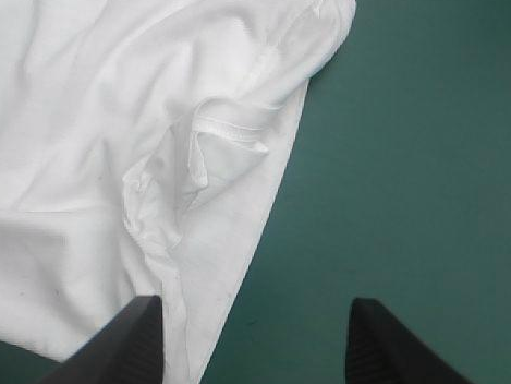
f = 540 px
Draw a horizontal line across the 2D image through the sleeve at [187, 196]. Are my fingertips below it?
Yes.
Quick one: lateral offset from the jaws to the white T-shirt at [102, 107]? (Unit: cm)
9 centimetres to the left.
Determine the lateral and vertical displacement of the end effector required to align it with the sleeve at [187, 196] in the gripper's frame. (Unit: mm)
Move the gripper 35 millimetres to the left and 30 millimetres down.
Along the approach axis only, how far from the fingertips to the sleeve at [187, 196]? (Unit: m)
The sleeve at [187, 196]: 0.16 metres.
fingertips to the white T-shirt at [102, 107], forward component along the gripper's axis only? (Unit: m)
Close to 0.22 metres.
